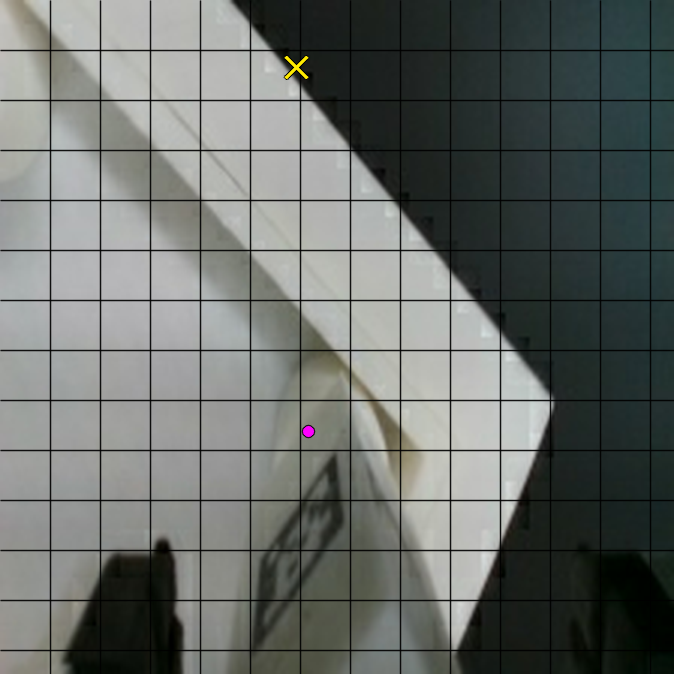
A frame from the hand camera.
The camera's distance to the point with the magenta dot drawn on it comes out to 112 mm.
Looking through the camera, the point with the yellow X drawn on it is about 143 mm away.
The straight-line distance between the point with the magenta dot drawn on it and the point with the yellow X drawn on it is 66 mm.
